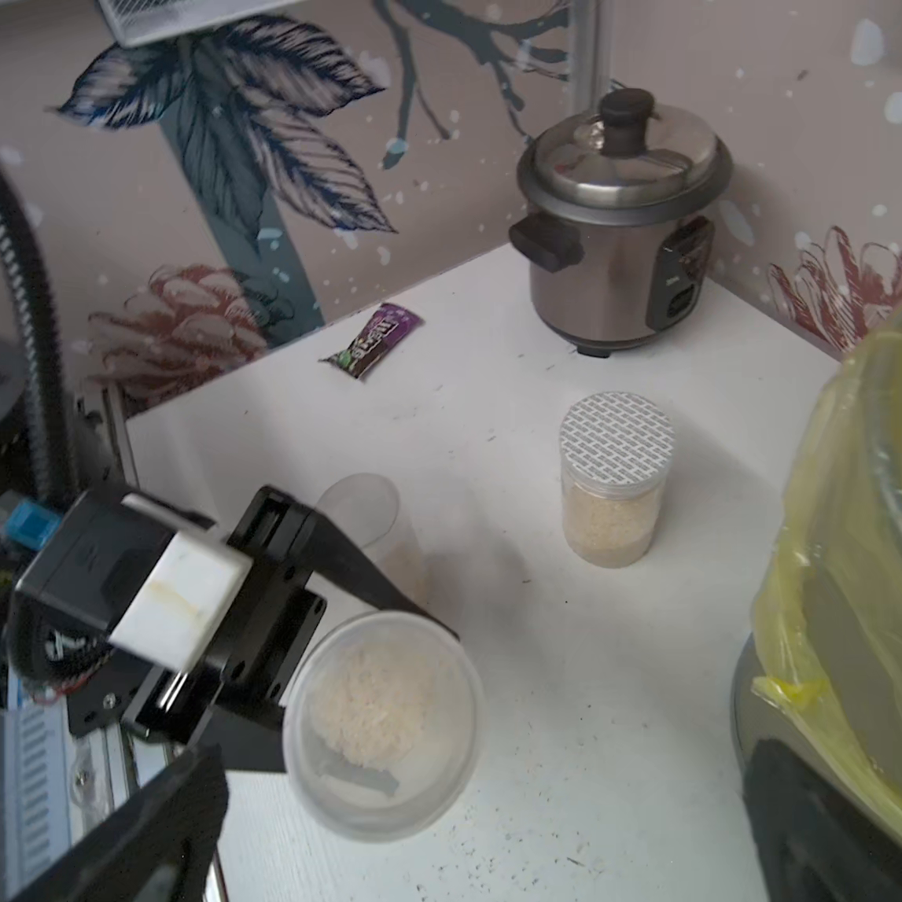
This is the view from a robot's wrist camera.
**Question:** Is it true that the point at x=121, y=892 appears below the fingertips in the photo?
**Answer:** Yes.

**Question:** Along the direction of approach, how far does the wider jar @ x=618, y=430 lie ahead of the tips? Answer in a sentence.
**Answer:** I'd say 30.0cm.

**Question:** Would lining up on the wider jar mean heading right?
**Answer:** yes

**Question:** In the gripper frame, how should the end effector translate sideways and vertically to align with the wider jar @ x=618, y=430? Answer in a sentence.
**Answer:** It's 9.5cm to the right and 6.5cm down.

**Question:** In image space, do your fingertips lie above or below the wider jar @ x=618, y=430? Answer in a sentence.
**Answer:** The fingertips appear below the wider jar @ x=618, y=430 in the image.

